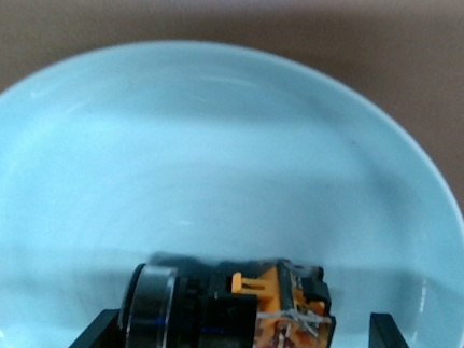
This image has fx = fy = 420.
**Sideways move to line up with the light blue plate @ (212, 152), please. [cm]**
Left by 1.1 centimetres

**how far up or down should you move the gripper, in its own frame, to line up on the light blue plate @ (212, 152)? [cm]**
Up by 6.8 centimetres

